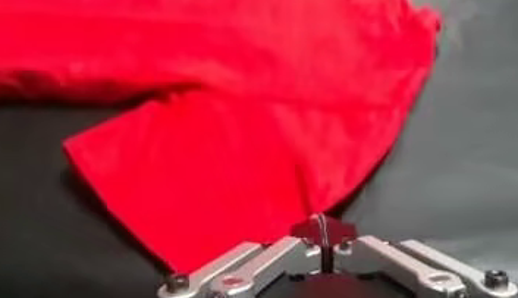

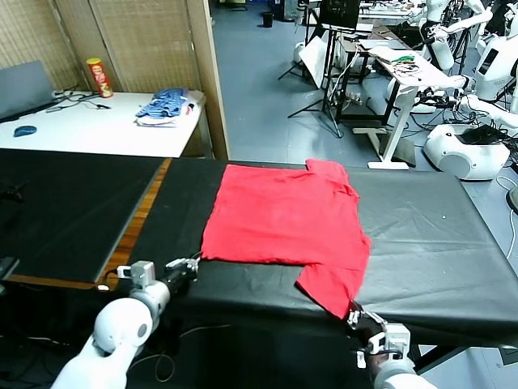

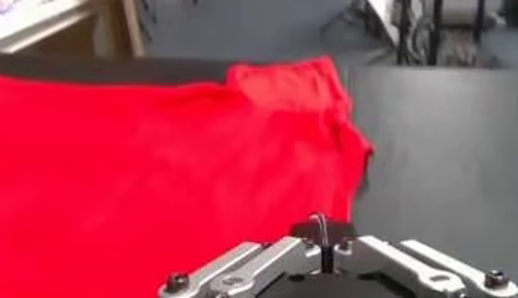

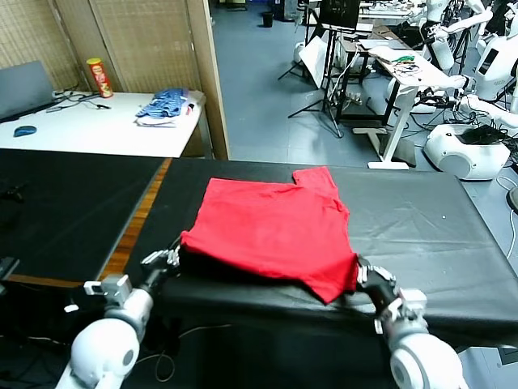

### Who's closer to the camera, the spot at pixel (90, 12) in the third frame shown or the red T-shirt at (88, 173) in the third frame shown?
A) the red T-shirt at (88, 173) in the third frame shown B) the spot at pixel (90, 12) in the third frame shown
A) the red T-shirt at (88, 173) in the third frame shown

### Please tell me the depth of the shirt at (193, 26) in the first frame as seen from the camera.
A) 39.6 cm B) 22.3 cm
A) 39.6 cm

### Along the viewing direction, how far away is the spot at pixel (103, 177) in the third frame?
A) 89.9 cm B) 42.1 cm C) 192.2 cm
B) 42.1 cm

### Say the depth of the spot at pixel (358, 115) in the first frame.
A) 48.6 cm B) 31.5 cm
B) 31.5 cm

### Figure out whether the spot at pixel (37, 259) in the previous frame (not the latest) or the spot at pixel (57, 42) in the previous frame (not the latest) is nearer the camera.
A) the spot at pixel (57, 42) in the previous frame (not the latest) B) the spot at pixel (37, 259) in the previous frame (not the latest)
B) the spot at pixel (37, 259) in the previous frame (not the latest)

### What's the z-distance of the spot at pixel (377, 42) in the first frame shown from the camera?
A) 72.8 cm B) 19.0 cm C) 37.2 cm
C) 37.2 cm

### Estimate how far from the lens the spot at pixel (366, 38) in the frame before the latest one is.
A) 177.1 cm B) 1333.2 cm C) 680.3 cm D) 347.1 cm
D) 347.1 cm

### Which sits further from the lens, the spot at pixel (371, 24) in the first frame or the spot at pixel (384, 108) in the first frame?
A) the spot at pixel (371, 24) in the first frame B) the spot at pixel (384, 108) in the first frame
A) the spot at pixel (371, 24) in the first frame

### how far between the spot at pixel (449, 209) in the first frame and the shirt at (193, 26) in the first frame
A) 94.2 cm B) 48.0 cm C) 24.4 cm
C) 24.4 cm

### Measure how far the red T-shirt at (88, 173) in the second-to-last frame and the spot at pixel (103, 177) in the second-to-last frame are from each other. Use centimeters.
1.5 cm

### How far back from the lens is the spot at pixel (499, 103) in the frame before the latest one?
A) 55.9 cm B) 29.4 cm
A) 55.9 cm

